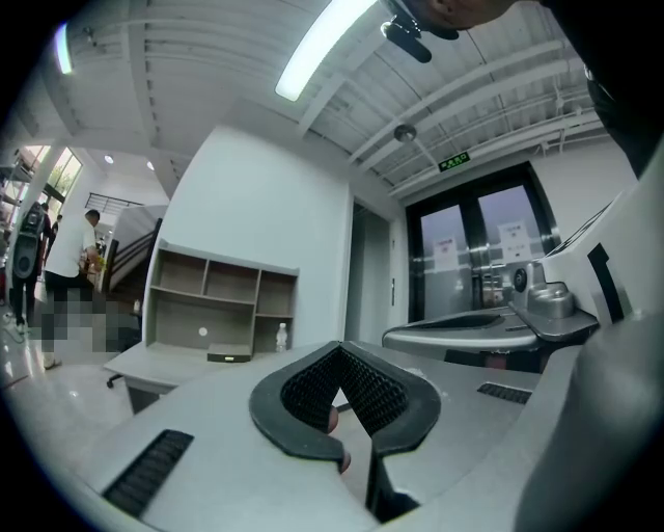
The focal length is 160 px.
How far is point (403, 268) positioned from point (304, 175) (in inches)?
64.13

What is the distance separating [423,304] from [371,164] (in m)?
1.954

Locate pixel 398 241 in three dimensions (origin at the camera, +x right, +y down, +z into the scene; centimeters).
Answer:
(87.0, -32.4, 205.4)

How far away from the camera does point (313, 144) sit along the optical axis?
1.413 m

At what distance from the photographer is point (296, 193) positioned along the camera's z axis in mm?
1229

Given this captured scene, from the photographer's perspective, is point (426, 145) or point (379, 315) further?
point (379, 315)

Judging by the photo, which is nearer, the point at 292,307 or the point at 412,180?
the point at 292,307

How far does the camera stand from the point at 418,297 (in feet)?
6.644

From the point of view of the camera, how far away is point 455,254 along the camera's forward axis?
1.708m

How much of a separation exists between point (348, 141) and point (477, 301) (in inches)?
93.77

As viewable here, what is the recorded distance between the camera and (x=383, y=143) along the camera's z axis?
1528 mm

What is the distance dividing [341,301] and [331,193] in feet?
3.392

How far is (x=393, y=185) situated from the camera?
219.3 cm

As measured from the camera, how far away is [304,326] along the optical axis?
3.703 feet

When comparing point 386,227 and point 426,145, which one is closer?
point 426,145

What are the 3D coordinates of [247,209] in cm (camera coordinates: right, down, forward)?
(-62.0, -39.2, 98.3)

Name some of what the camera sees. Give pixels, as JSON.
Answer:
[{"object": "desk", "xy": [167, 364]}]

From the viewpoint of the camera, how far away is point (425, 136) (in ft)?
4.280
